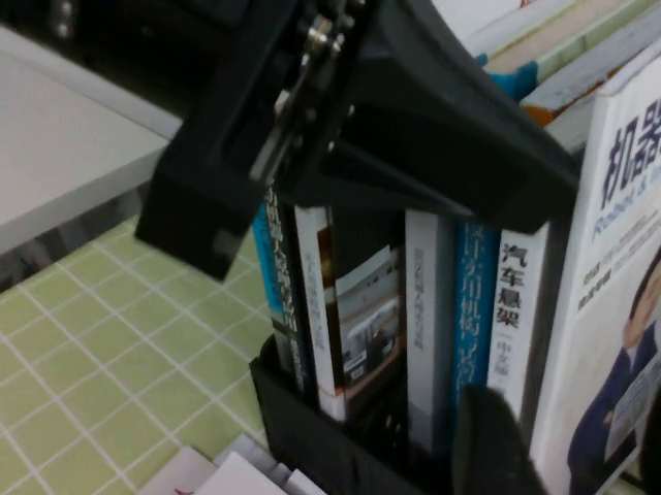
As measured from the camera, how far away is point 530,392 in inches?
9.57

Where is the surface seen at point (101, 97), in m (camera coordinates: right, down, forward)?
(-0.306, -0.219, 0.873)

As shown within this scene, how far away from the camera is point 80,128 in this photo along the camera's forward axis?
0.813m

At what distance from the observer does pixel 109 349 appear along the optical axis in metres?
0.520

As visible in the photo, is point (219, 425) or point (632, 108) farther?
point (219, 425)

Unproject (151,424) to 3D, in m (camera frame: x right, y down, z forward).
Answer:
(-0.124, 0.124, 0.455)

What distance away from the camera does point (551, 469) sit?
273 mm

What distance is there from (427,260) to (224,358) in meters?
0.274

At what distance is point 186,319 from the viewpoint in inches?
21.16

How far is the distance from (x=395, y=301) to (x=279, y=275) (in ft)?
0.195

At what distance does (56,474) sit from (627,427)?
0.364m

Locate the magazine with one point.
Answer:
(572, 454)

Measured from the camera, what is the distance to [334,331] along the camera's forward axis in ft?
0.952

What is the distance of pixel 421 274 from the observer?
27.5cm

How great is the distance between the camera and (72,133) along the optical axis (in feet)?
2.630

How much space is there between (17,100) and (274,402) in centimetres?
73.0

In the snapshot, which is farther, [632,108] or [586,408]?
[586,408]

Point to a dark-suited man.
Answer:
(603, 417)

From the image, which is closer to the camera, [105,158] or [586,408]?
[586,408]
